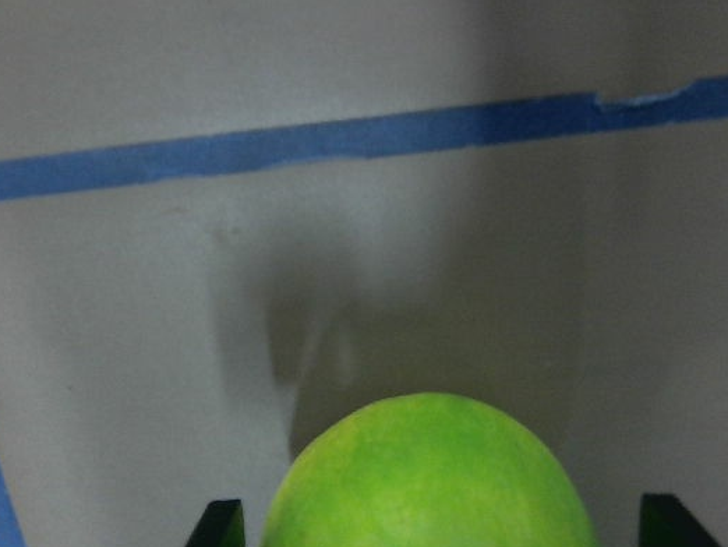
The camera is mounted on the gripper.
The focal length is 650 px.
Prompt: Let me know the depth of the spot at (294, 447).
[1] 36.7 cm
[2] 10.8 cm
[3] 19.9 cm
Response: 3

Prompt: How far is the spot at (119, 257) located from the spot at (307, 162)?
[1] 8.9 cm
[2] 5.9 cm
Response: 2

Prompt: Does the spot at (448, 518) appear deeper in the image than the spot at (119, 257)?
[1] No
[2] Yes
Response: 1

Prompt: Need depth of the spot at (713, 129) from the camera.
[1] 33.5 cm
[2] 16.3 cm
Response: 2

